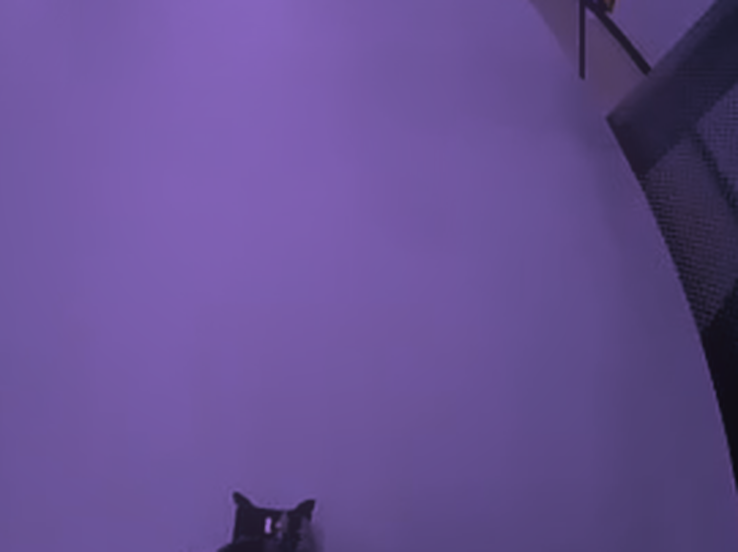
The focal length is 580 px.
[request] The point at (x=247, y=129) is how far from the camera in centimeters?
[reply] 31 centimeters.
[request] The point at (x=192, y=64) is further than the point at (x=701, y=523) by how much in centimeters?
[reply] 16 centimeters.
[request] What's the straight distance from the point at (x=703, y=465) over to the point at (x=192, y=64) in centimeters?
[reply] 37 centimeters.
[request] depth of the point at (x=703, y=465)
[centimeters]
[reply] 21 centimeters.
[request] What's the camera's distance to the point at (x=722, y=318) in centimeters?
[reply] 30 centimeters.
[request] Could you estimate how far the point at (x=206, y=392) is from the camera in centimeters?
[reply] 20 centimeters.
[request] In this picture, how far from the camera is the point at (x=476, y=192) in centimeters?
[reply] 29 centimeters.
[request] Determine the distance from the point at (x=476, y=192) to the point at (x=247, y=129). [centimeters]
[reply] 13 centimeters.
